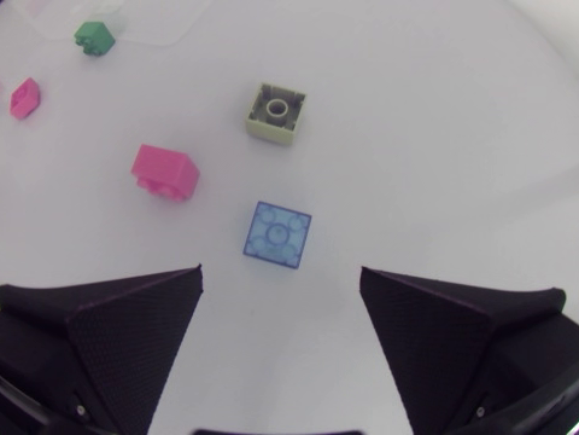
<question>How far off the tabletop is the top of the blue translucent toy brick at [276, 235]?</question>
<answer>2.0 cm</answer>
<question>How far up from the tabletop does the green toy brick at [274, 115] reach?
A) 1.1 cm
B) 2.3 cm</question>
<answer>B</answer>
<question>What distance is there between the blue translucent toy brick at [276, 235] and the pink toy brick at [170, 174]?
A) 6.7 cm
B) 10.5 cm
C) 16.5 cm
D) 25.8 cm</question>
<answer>A</answer>
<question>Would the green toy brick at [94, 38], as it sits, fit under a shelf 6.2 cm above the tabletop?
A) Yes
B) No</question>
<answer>A</answer>
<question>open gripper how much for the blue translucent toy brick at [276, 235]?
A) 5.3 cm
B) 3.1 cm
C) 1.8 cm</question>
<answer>B</answer>
